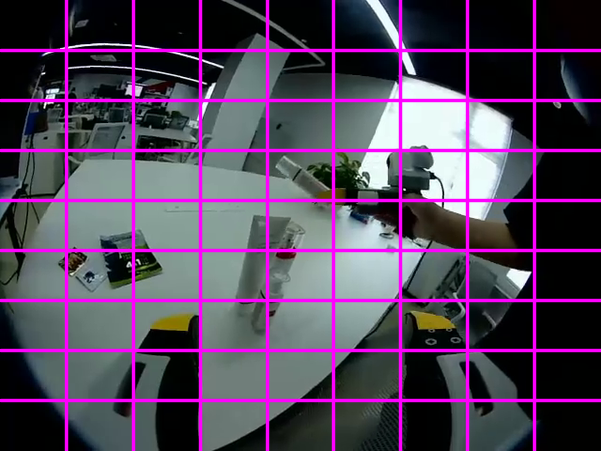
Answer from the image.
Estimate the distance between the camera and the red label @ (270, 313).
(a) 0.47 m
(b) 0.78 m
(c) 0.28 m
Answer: c
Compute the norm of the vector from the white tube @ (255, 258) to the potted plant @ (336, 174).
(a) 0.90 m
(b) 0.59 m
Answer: a
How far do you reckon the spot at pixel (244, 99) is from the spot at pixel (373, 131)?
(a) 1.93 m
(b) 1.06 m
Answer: a
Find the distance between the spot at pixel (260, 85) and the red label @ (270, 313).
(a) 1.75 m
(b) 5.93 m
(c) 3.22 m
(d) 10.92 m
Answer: c
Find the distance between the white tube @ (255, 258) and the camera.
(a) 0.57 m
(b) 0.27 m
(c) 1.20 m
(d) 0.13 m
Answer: b
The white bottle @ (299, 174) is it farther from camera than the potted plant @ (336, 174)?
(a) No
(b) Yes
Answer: a
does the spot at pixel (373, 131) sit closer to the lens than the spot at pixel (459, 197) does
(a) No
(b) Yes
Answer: a
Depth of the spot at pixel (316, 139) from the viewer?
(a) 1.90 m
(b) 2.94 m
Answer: b
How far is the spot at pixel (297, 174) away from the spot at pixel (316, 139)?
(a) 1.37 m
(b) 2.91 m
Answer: b
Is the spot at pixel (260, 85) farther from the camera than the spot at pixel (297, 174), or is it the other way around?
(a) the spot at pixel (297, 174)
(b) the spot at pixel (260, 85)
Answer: b
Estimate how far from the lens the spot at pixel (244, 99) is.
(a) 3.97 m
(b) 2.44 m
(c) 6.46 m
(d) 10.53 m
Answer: b
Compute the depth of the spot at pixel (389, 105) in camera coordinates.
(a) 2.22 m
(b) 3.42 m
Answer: a
